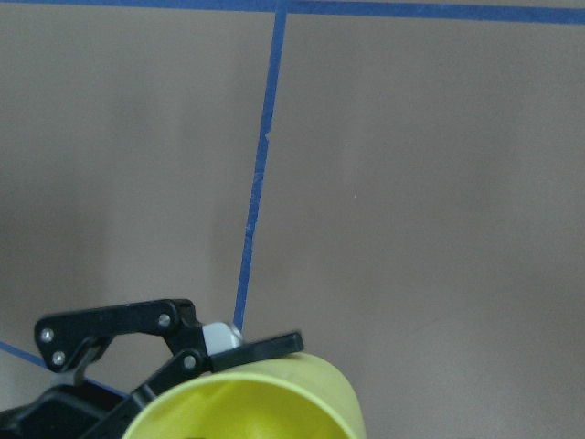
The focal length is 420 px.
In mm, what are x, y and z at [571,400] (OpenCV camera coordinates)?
(200, 131, 301)

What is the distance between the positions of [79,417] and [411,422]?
0.27 metres

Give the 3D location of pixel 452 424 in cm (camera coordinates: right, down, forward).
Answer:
(12.6, 16.3, 33.2)

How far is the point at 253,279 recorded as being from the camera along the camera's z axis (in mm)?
378

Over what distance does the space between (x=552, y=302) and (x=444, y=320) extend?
0.07 m

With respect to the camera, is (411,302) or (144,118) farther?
(144,118)

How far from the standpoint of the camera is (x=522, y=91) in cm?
28.9

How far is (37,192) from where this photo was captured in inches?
18.03

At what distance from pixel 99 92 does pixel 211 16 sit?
140 millimetres

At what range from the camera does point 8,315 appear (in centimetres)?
49.8

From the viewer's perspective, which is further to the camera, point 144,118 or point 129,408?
point 144,118

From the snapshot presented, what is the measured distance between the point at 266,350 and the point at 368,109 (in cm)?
22.0

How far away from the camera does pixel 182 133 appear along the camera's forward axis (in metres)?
0.39

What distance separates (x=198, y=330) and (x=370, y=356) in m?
0.21

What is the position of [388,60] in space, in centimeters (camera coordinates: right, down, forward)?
(7.2, -11.8, 31.7)

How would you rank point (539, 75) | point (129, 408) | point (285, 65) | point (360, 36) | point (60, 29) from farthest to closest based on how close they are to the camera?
point (60, 29) > point (285, 65) > point (360, 36) > point (539, 75) > point (129, 408)

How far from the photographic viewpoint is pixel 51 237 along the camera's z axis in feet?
1.50

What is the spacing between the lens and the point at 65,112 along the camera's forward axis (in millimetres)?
431

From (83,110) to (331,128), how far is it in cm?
25.8

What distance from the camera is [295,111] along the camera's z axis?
1.137 ft

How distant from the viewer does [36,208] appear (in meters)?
0.46

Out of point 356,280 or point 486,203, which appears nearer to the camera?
point 486,203

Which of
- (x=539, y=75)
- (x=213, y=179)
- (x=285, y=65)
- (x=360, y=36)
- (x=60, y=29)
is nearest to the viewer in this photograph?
(x=539, y=75)
